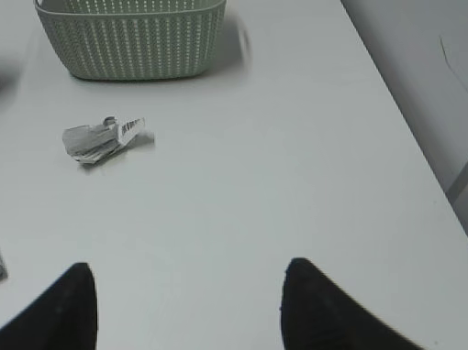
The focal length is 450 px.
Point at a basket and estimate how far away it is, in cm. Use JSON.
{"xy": [117, 40], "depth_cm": 44.4}
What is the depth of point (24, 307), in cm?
34.3
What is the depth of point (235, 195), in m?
0.406
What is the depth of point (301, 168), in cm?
42.6
